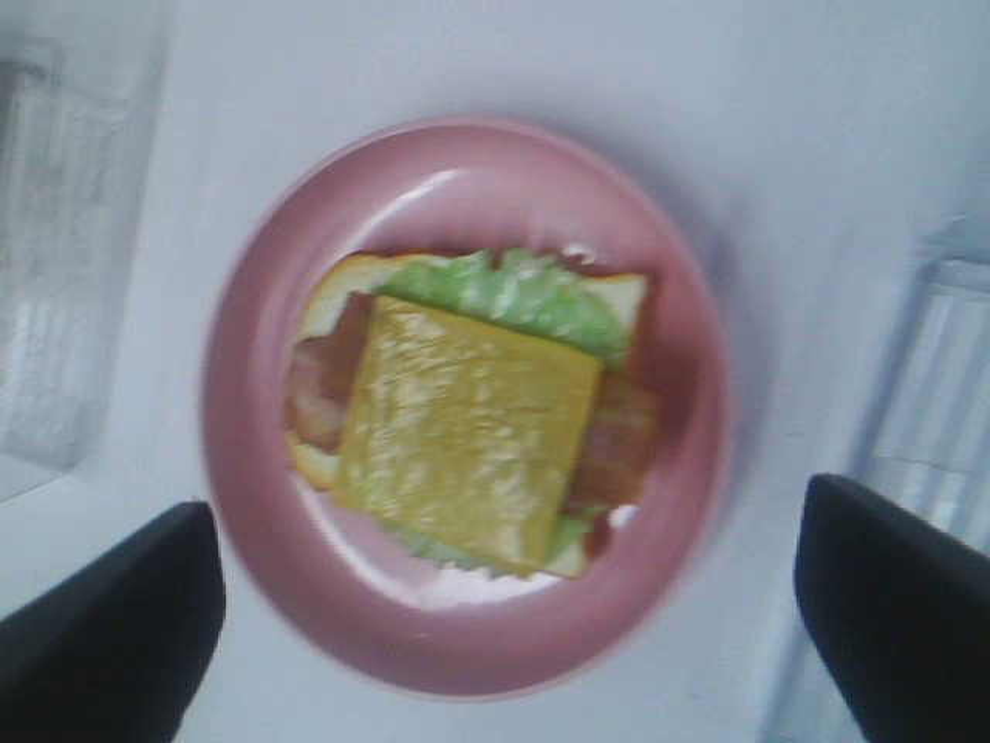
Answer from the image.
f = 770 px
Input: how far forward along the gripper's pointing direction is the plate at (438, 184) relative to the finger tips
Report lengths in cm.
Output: 19 cm
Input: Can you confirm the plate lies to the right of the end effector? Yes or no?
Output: no
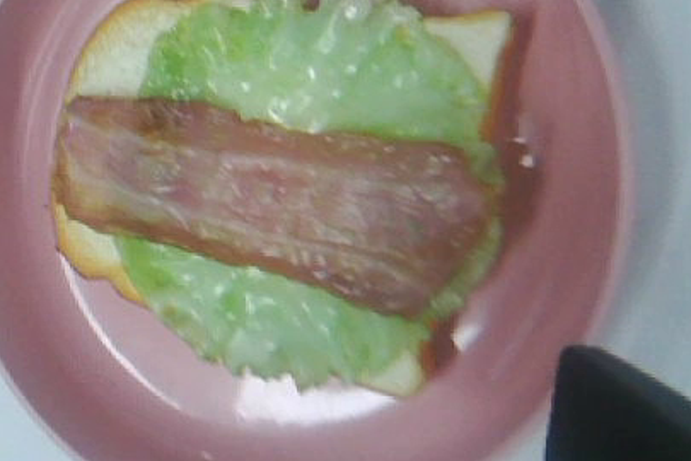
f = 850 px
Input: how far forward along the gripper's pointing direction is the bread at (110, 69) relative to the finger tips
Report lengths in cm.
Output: 16 cm
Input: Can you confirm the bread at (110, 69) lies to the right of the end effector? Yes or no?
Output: no
